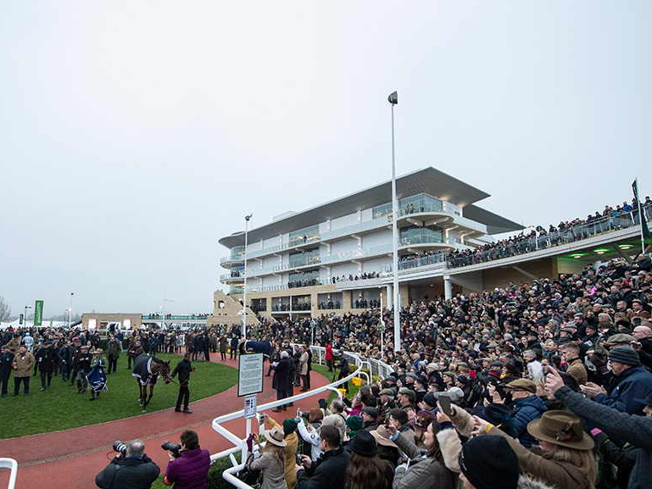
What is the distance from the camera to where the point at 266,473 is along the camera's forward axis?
4.15 metres

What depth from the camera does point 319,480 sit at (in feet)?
11.5

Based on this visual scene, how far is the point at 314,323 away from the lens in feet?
90.9

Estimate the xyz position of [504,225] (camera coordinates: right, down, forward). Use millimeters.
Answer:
(22866, -2323, 51963)

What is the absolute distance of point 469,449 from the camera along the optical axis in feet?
7.38

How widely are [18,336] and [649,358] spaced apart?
2406cm

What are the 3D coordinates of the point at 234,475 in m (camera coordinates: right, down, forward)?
(-1.18, 2.94, 4.64)

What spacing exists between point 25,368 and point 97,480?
10890 mm

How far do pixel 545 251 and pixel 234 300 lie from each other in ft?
127

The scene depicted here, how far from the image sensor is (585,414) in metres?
2.35

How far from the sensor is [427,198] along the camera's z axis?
39.1 metres

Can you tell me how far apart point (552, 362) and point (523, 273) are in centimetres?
1877

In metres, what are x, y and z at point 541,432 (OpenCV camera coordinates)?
(1.50, 1.34, 2.82)

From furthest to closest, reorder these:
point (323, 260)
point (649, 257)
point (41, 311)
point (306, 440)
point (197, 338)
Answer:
point (323, 260), point (41, 311), point (197, 338), point (649, 257), point (306, 440)

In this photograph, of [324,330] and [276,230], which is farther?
[276,230]

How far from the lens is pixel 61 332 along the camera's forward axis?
65.0 feet

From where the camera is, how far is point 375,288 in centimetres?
4041

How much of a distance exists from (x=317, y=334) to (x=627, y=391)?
23.9 metres

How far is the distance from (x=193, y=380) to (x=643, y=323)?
1433 centimetres

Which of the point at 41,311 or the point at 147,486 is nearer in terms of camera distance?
the point at 147,486

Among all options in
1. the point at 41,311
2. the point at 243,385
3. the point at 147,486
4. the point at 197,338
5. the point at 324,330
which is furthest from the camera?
the point at 41,311

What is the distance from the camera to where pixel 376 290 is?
40.3 meters

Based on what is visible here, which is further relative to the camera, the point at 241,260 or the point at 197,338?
the point at 241,260
